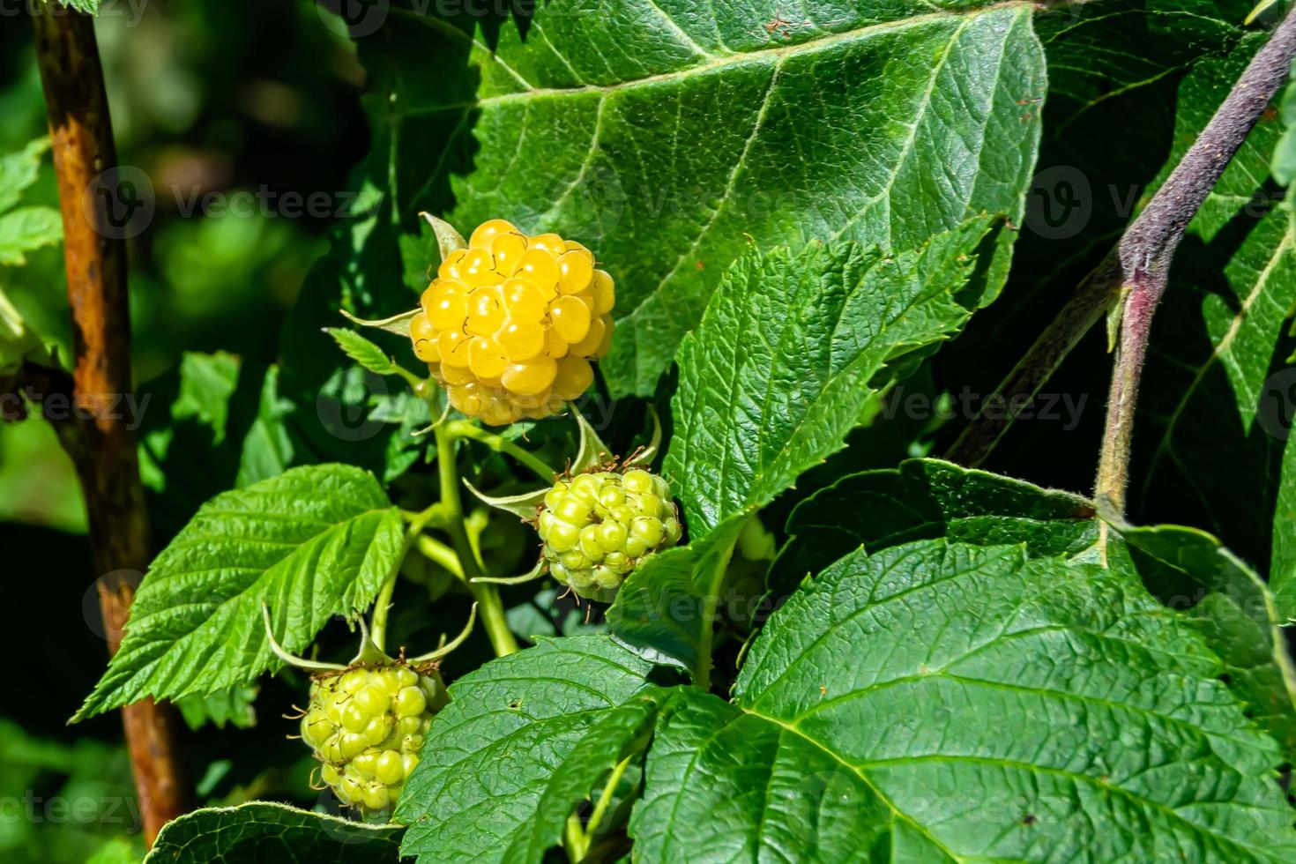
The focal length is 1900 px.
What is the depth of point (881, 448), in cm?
21.5
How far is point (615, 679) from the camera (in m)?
0.182
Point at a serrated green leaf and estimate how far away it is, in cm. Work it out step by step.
Location: (245, 571)
Edges: (74, 719), (383, 494)
Span in the image = sqrt((383 - 74)^2 + (719 - 494)^2) = 382 px
True span ≈ 3.9 cm
Distance from the camera = focal length * true span / span in the image = 1900 * 3.9 / 382 = 19.4 cm
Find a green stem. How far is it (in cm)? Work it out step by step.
Location: (466, 551)
Edges: (435, 429), (503, 654)
Span in the image = sqrt((503 - 435)^2 + (654 - 429)^2) = 235 px
True span ≈ 2.5 cm
Distance from the camera = focal length * true span / span in the image = 1900 * 2.5 / 235 = 20.2 cm
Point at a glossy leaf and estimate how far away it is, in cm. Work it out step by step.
Location: (802, 361)
Edges: (670, 477), (986, 218)
Span in the image = sqrt((986 - 670)^2 + (477 - 218)^2) = 409 px
True span ≈ 3.8 cm
Distance from the camera = focal length * true span / span in the image = 1900 * 3.8 / 409 = 17.7 cm
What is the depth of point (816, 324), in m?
0.177
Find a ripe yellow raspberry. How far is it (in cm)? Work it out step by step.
Location: (513, 323)
Edges: (446, 390), (589, 250)
Span in the image = sqrt((589 - 446)^2 + (390 - 250)^2) = 200 px
True span ≈ 1.9 cm
Distance from the camera = focal length * true span / span in the image = 1900 * 1.9 / 200 = 18.1 cm
